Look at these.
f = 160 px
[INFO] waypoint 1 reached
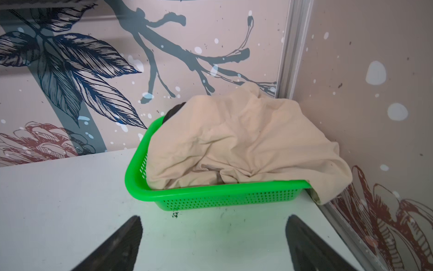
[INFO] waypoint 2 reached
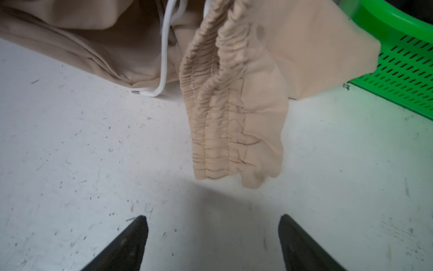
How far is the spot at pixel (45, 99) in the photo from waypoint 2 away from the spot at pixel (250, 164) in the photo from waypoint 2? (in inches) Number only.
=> 9.1
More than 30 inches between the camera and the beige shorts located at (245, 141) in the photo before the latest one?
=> no
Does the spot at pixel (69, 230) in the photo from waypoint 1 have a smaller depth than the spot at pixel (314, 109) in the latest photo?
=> no
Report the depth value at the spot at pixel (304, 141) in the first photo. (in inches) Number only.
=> 12.6
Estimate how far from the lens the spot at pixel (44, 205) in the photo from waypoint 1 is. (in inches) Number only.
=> 13.4
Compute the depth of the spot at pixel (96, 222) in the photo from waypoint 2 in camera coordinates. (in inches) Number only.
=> 5.2
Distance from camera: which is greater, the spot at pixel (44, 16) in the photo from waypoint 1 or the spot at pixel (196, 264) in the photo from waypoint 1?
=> spot at pixel (44, 16) in the photo from waypoint 1
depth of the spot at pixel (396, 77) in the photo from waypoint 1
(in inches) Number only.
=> 8.6
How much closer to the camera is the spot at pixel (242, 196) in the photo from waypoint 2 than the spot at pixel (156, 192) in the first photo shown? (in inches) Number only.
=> 3.5
